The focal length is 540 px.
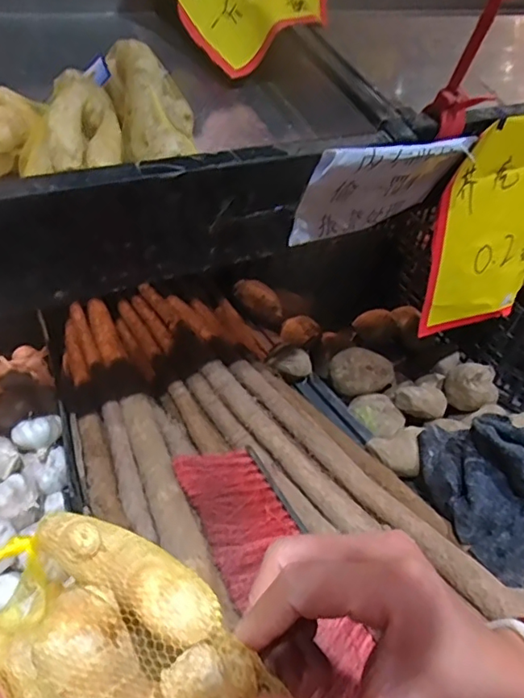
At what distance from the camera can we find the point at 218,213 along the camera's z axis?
476mm

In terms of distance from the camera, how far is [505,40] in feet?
3.533

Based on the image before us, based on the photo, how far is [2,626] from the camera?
0.243m

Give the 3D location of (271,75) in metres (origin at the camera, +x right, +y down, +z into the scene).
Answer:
(0.012, -0.352, 0.699)

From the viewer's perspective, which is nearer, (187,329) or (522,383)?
(187,329)

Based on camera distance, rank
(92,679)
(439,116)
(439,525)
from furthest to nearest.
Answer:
(439,525), (439,116), (92,679)

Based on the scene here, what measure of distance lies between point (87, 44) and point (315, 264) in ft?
2.128

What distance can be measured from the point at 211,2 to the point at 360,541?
658mm

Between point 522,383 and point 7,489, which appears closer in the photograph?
point 7,489

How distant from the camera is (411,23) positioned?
32.63 inches

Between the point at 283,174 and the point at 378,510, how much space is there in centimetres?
37.1

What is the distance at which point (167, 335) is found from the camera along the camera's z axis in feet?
2.671

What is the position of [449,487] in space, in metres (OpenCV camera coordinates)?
(0.230, 0.170, 0.667)

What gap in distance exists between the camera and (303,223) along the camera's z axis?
1.794 feet

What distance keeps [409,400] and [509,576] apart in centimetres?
31.1

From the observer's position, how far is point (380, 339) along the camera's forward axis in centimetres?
107.5

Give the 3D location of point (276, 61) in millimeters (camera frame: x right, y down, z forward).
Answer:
(19, -358, 677)

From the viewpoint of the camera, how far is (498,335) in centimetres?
94.6

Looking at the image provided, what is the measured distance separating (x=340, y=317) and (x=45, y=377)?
2.211 ft

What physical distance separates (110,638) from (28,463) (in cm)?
50.3

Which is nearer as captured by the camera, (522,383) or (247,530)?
(247,530)

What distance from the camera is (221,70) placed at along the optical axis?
630 mm

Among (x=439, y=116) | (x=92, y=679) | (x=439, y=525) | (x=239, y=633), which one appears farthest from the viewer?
(x=439, y=525)
